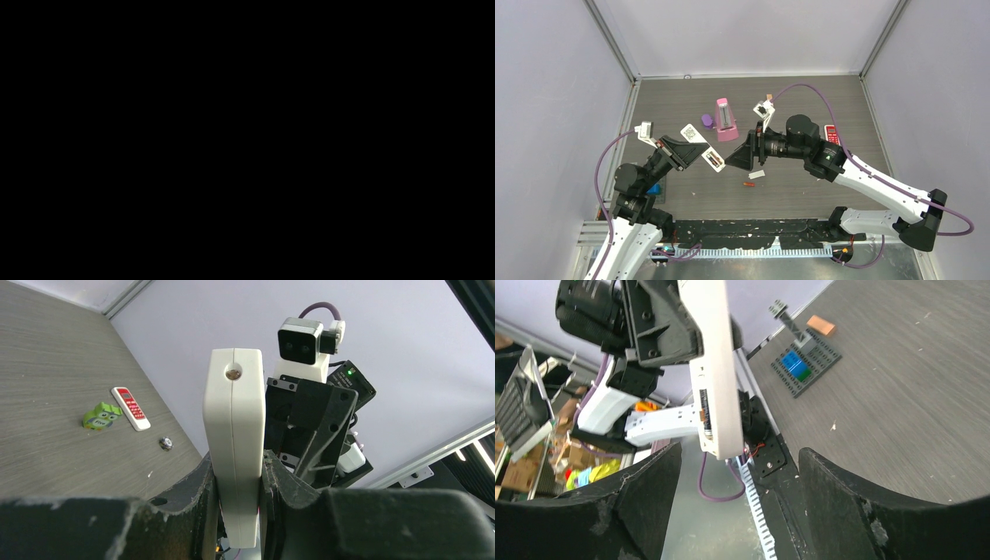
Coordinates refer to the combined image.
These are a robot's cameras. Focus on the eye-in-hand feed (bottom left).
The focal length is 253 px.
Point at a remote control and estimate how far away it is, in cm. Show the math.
Pixel: (131, 408)
Opposite edges: (116, 386), (144, 429)
Span in pixels = sqrt((144 - 116)^2 + (429 - 386)^2) = 51 px
Real span: about 13.7 cm
Depth = focal length * real span / span in pixels = 253 * 13.7 / 51 = 68.0 cm
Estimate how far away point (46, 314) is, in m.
0.618
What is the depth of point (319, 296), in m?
0.788
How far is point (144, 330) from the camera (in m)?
0.898
